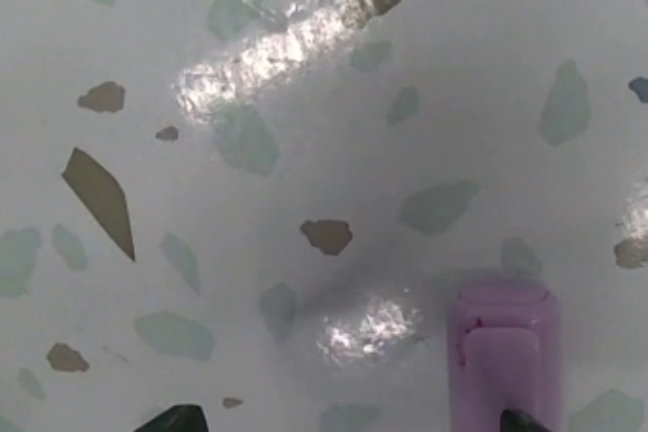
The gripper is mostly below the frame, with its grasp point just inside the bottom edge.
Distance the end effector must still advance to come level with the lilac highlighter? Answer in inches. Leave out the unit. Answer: 0.5
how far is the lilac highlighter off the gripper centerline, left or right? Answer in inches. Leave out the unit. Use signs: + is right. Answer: 1.2
